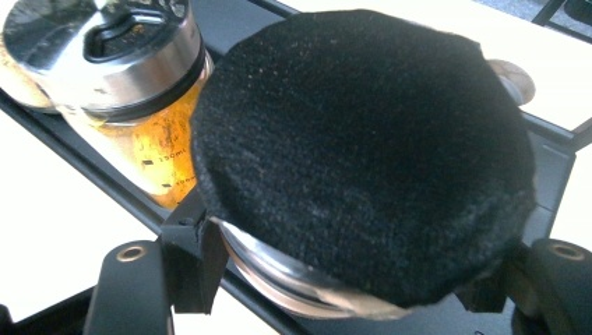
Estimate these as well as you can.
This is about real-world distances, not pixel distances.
### how far away is point [138, 36] from point [265, 17]
Round it. Say it as you would aloud.
twenty-one centimetres

### how far away is point [62, 271] from point [571, 157]
Round it. Say it as you would aloud.
thirty-five centimetres

### how far away is point [16, 260] from point [450, 25]
Round it. Say it as you would aloud.
thirty-eight centimetres

### Now determine: point [62, 271] or point [265, 17], which is farther from the camera?
point [265, 17]

### Point [571, 157] — depth? Round it. Say it as you would aloud.
twenty-three centimetres

